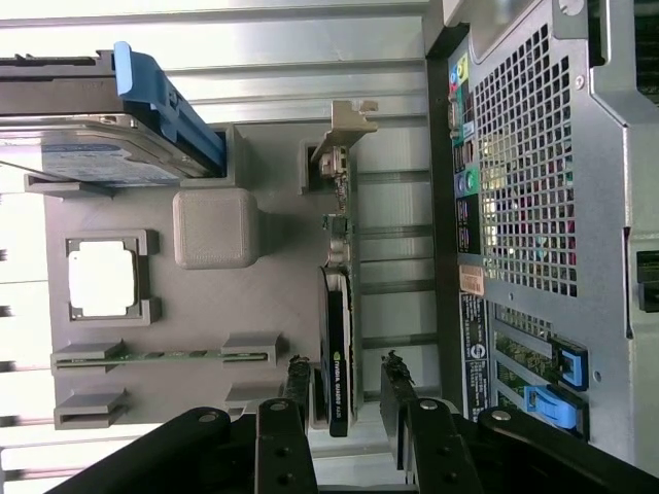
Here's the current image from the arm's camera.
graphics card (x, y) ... (338,356)
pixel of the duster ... duster not found
